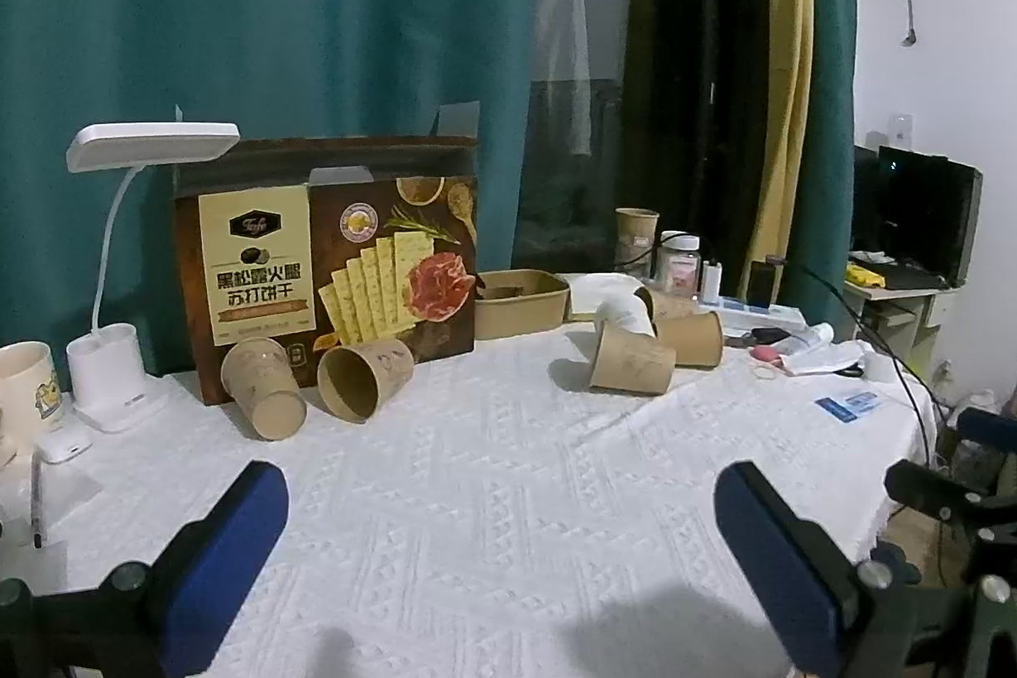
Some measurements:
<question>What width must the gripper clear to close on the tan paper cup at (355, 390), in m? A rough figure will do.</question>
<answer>0.10 m.</answer>
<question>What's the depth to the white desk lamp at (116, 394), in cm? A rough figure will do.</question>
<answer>42 cm.</answer>
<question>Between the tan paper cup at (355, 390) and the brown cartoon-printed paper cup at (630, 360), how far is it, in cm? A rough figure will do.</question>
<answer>29 cm.</answer>
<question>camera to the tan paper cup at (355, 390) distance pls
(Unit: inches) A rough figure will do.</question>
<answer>20 in.</answer>
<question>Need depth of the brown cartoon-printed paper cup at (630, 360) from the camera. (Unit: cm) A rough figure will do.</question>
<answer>52 cm.</answer>
